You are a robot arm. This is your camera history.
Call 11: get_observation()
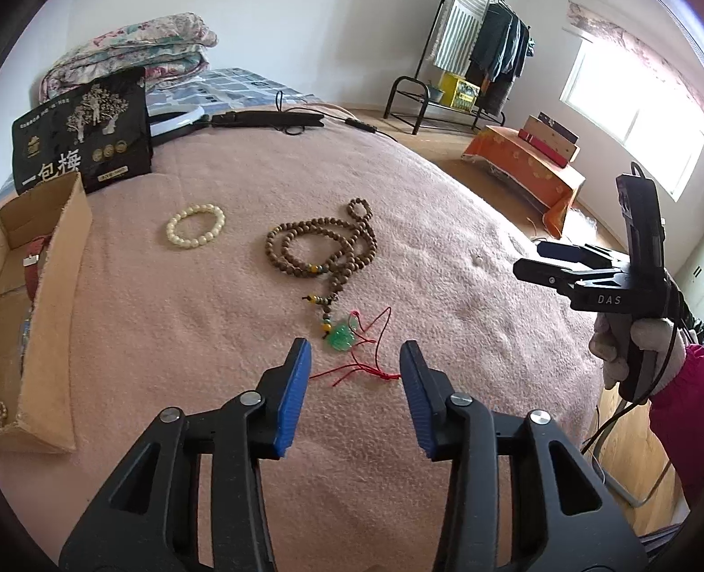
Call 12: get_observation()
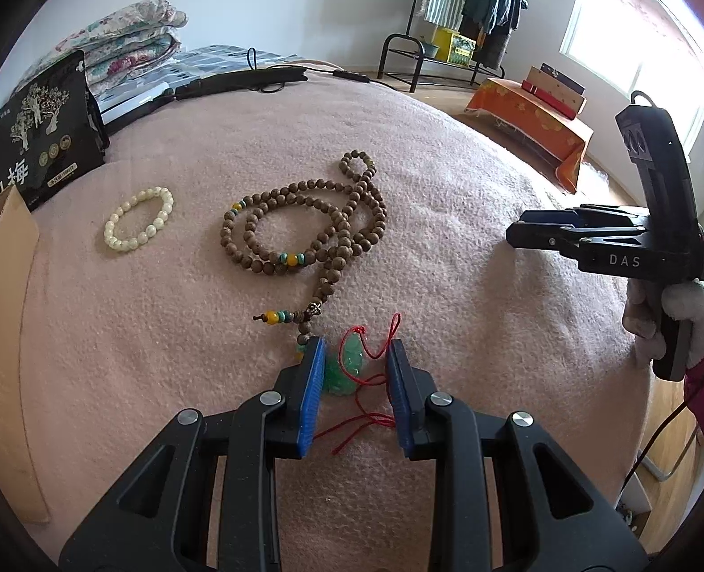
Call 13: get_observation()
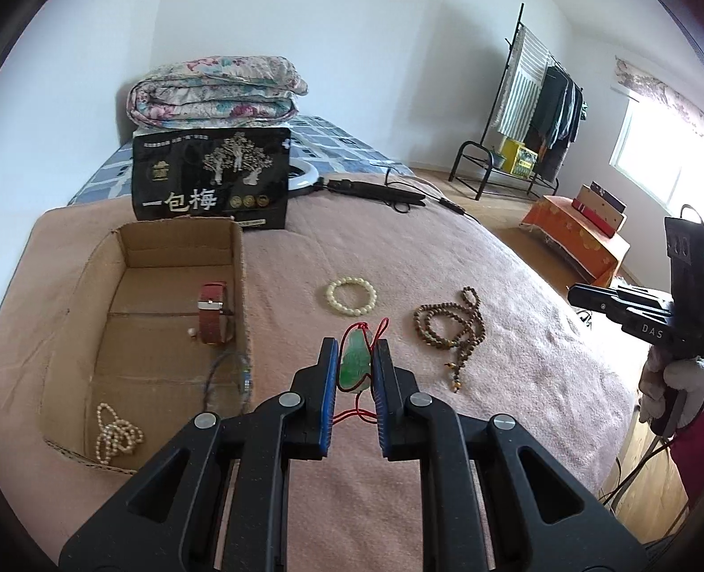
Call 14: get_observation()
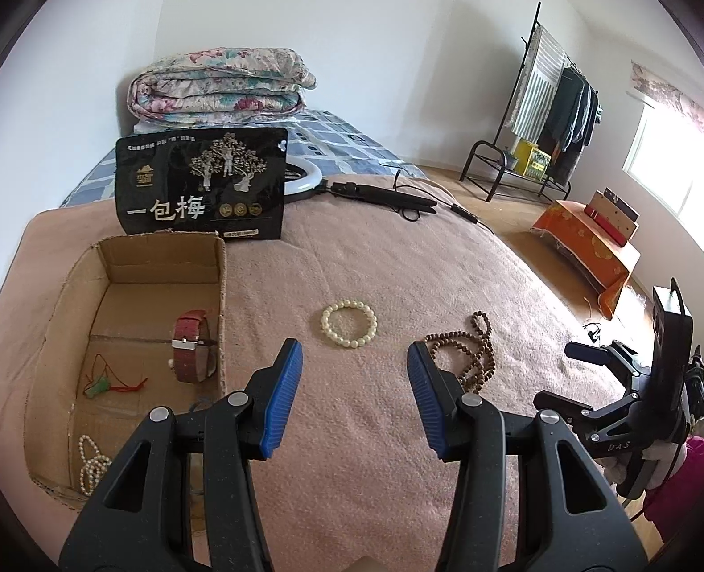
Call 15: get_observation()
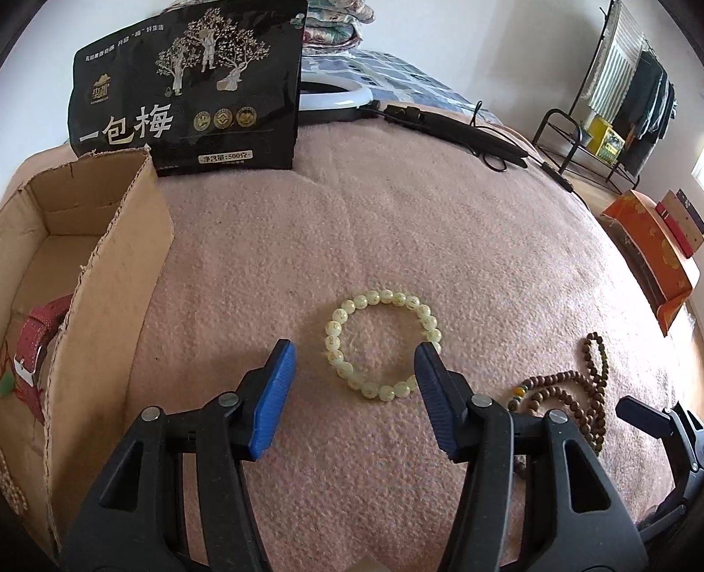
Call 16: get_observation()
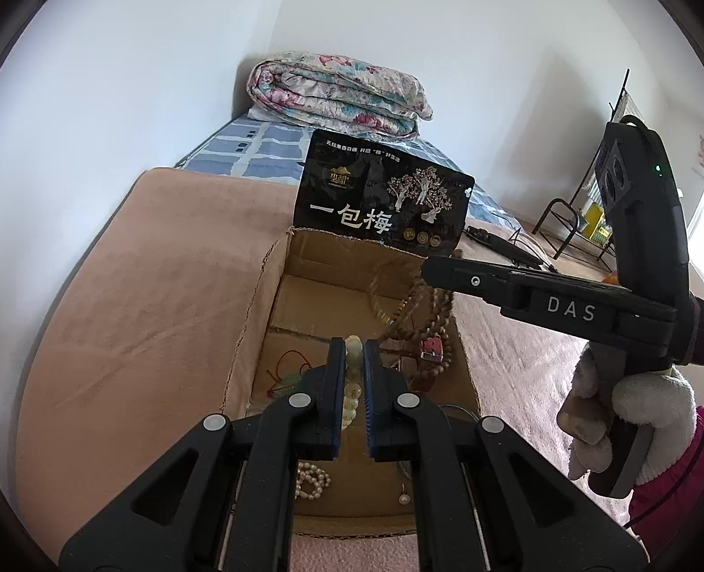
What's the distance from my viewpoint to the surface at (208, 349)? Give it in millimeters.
approximately 216 mm
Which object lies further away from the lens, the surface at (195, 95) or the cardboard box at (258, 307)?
the surface at (195, 95)
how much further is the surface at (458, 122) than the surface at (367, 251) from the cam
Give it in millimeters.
approximately 1097 mm
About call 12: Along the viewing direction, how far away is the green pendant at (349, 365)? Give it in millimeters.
approximately 118 mm
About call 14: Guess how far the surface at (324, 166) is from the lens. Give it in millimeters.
approximately 642 mm
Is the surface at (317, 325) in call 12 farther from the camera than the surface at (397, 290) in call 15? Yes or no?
no
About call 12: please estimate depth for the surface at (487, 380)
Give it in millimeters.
approximately 123 mm
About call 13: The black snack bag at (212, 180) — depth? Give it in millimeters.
approximately 323 mm
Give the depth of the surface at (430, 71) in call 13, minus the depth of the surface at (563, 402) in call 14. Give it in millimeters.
1301 mm
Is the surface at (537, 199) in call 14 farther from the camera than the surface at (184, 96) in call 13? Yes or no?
yes
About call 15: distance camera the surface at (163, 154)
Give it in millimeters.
approximately 170 mm
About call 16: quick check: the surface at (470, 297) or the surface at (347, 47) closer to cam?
the surface at (470, 297)
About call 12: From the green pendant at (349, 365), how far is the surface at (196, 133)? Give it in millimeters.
approximately 274 mm
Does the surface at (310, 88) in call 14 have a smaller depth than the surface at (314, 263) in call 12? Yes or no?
no
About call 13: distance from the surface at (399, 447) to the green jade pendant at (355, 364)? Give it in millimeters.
approximately 55 mm
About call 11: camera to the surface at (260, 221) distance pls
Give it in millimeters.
approximately 249 mm
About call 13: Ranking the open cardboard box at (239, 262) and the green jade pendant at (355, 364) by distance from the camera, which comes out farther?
the open cardboard box
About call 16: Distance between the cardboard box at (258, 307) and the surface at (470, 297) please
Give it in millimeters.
approximately 303 mm
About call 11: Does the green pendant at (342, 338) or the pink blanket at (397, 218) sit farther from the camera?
the pink blanket
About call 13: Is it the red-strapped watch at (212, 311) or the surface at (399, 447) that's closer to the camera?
the surface at (399, 447)
